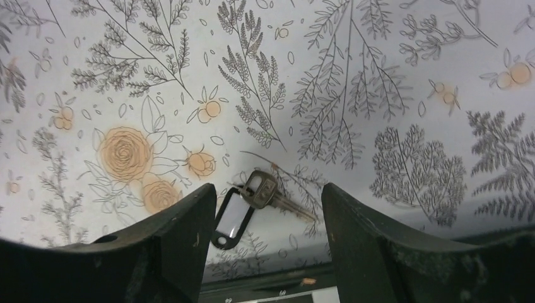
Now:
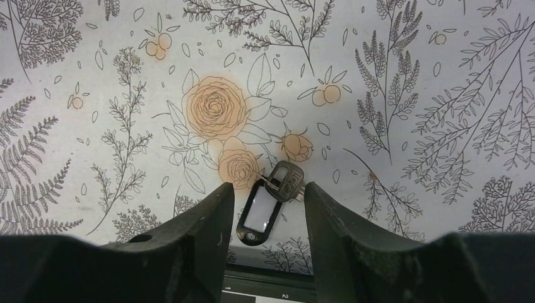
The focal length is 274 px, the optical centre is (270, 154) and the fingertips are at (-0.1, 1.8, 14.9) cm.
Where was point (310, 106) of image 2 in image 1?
[199, 125]
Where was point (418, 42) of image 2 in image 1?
[266, 41]
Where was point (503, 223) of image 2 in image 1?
[406, 169]
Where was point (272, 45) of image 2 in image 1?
[151, 86]
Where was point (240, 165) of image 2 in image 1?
[161, 195]
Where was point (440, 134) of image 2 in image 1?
[317, 110]
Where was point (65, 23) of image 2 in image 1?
out of view
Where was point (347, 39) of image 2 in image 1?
[208, 60]
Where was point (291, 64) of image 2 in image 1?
[171, 96]
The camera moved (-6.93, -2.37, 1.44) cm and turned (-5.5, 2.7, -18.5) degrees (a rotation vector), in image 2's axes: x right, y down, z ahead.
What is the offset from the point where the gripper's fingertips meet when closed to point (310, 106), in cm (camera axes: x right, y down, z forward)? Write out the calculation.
Match in image 1: (199, 125)
Lens distortion: small
Without the rotation = (199, 125) rotated by (5.5, -2.7, 18.5) degrees = (201, 74)
Shift in x = 201 - 310 = -109 px
Pixels from centre = 201 - 270 = -69 px
Depth = (focal length * move right - pixels from centre * move ahead) / shift = (274 * (-6.93) - (-69) * 1.44) / (-109) = (-1898.82 - (-99.36)) / (-109) = -1799.46 / (-109) = 16.5 cm
Right of the camera = (x - centre x) * depth / focal length = (310 - 270) * 16.5 / 274 = 2.4 cm
Down from the camera = (y - centre y) * depth / focal length = (106 - 154) * 16.5 / 274 = -2.9 cm
Offset = (right, down, depth) - fingertips = (2.4, -2.9, 16.5) - (-0.1, 1.8, 14.9) = (2.5, -4.7, 1.6) cm
Would the fingertips close on that exact spot? no
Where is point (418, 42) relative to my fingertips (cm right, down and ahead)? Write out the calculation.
Match in image 1: (266, 41)
Lens distortion: small
Without the rotation = (266, 41) rotated by (5.5, -2.7, 18.5) degrees = (295, 12)
Shift in x = 295 - 418 = -123 px
Pixels from centre = 295 - 270 = 25 px
Depth = (focal length * move right - pixels from centre * move ahead) / shift = (274 * (-6.93) - 25 * 1.44) / (-123) = (-1898.82 - 36) / (-123) = -1934.82 / (-123) = 15.7 cm
Right of the camera: about 8.6 cm
Down from the camera: about -6.5 cm
Offset = (right, down, depth) - fingertips = (8.6, -6.5, 15.7) - (-0.1, 1.8, 14.9) = (8.7, -8.3, 0.8) cm
Would the fingertips close on that exact spot? no
